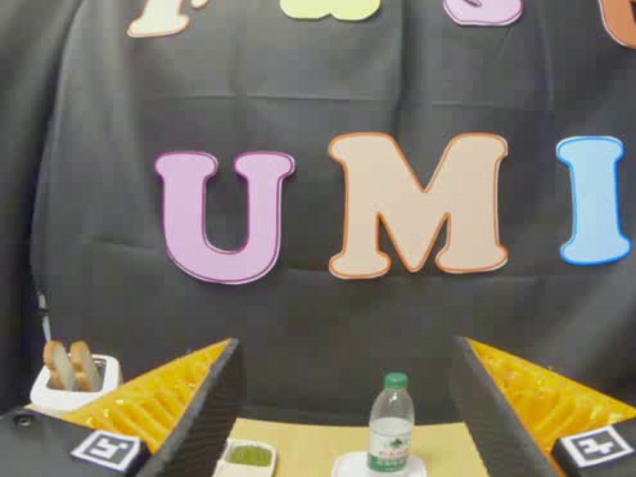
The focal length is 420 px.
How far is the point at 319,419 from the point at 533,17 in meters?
1.076

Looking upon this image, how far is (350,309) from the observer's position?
767mm

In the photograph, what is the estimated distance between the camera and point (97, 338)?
828mm

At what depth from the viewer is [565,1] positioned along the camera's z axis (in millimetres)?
690

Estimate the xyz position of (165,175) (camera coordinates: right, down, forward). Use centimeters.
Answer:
(-31.4, -13.8, 81.2)

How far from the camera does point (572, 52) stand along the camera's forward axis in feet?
2.277

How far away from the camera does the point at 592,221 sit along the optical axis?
0.697m

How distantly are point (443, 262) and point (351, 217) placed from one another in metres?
0.195

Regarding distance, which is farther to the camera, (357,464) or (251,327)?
(251,327)

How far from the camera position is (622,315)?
0.672 metres

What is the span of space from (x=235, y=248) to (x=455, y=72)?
589mm

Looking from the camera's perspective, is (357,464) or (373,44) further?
(373,44)

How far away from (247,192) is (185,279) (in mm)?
234

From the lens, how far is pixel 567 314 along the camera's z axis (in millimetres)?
712

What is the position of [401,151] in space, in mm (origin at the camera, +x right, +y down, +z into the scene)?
(156, -186, 761)

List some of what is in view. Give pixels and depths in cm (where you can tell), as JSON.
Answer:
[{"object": "white coaster", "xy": [379, 476], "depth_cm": 51.5}, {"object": "water bottle", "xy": [392, 426]}]

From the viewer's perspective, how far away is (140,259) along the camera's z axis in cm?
81.7

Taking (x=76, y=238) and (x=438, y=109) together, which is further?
(x=76, y=238)
